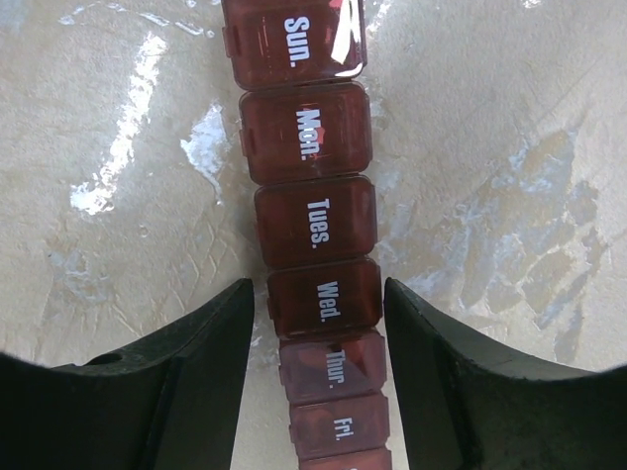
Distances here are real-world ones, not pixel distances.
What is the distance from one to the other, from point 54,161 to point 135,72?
4.2cm

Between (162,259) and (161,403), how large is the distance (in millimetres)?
94

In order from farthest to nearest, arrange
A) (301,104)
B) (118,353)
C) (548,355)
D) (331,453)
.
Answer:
1. (548,355)
2. (331,453)
3. (301,104)
4. (118,353)

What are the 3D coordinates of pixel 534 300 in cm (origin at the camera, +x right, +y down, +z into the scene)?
(10.2, 3.0, 17.6)

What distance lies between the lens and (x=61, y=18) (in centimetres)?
12.3

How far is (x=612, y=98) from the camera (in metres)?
0.152

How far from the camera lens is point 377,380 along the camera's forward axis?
5.85 inches

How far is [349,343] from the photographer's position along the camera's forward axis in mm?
142

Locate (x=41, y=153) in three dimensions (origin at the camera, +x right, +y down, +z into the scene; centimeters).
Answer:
(-9.3, -2.8, 13.3)

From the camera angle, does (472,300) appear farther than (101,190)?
Yes

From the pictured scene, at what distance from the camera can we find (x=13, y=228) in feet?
0.457

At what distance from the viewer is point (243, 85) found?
0.368 feet

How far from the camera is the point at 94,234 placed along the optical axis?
143 millimetres

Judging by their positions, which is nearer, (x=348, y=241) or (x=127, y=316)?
(x=348, y=241)

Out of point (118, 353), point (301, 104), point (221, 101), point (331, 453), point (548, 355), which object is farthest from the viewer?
point (548, 355)

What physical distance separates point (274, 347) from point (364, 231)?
2.76 inches

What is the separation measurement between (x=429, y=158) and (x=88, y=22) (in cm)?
12.5

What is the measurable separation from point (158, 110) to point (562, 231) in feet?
0.558

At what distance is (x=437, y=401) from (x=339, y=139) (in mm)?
77

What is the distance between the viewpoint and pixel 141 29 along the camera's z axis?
0.126 m

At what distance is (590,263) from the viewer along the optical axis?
0.174 m

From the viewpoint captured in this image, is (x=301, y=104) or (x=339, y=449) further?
(x=339, y=449)

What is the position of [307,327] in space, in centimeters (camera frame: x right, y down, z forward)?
(-0.2, 3.3, 13.8)
